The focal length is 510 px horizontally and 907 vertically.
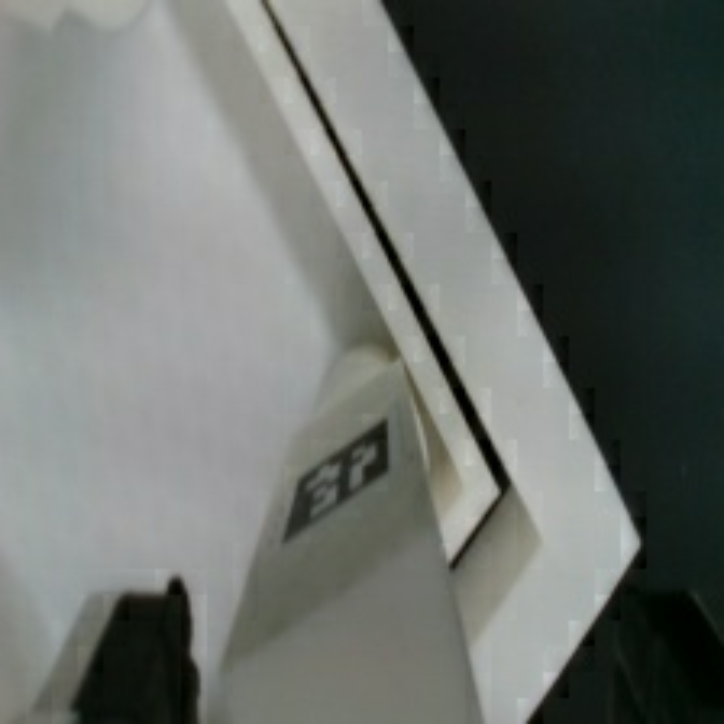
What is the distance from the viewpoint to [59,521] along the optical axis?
16.8 cm

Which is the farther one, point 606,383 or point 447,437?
point 606,383

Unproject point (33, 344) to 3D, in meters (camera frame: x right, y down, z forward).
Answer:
(-0.106, -0.002, 0.163)

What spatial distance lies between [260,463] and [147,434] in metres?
0.04

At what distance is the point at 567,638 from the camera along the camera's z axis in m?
0.15

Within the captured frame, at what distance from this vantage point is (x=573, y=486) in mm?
143

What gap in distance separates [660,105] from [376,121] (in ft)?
0.31

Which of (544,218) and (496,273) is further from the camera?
(544,218)

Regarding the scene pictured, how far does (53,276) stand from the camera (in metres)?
0.16

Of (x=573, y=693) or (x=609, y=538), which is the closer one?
(x=609, y=538)

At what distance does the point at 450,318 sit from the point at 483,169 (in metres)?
0.04

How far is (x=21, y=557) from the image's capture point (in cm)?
16.8

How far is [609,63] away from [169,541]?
0.17 m

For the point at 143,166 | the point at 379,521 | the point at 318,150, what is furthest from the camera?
the point at 143,166

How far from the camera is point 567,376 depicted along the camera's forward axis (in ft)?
0.55

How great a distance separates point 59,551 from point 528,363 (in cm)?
15.2

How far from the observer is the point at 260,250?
162 millimetres

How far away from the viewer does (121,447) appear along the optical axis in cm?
16.6

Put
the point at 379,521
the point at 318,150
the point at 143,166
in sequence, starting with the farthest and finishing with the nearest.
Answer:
the point at 143,166 > the point at 318,150 > the point at 379,521

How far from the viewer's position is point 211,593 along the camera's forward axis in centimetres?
17.1

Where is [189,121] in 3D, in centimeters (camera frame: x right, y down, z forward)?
(-5.5, -4.1, 15.8)

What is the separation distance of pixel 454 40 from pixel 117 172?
0.350 feet

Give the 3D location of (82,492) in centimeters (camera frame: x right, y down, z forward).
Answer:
(-9.3, 2.5, 16.7)
